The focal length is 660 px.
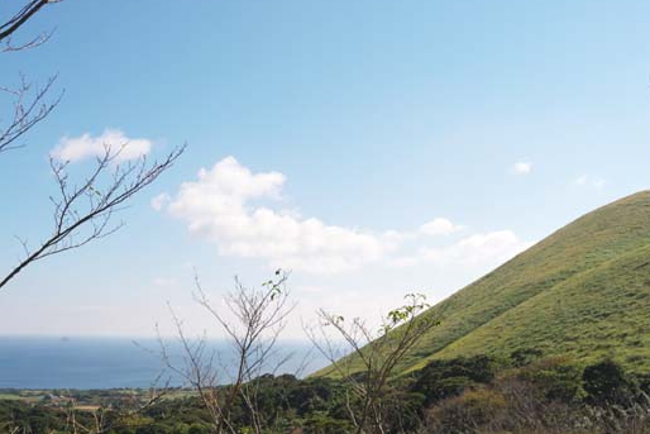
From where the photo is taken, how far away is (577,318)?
71.8 meters

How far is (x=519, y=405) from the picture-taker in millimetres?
32053

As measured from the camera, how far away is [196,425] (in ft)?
149

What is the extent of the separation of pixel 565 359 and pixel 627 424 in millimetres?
28965

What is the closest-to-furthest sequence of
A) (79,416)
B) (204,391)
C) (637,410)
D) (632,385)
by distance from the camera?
(79,416), (204,391), (637,410), (632,385)

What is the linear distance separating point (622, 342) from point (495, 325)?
20.6 m

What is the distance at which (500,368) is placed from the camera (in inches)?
2239

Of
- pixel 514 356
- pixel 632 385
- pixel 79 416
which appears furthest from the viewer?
pixel 514 356

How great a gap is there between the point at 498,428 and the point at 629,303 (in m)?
46.7

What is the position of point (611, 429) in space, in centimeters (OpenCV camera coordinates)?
(1284, 976, 3071)

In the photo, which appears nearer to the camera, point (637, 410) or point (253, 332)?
point (253, 332)

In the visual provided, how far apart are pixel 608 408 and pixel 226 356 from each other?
33.5 metres

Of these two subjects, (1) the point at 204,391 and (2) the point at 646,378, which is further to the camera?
(2) the point at 646,378

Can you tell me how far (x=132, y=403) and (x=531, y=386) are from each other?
37.4 metres

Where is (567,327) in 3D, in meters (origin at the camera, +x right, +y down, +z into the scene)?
(24.49, 11.60, 70.05)

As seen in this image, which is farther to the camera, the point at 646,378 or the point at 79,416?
the point at 646,378

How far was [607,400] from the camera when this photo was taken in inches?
1732

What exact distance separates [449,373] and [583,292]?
30.1m

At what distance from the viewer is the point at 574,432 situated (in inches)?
1061

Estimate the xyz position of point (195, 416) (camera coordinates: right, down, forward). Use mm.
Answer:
(-9513, 14681, 46117)

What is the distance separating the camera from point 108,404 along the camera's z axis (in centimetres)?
499

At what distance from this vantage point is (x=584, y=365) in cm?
5431

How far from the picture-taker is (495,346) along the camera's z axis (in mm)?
70998
